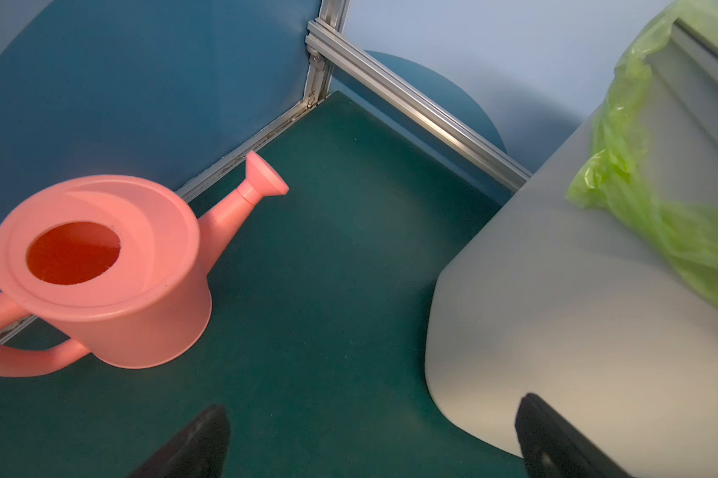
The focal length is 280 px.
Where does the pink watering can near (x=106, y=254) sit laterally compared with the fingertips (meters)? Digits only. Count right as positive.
-0.171
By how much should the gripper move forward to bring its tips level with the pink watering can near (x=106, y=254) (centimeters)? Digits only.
10.9
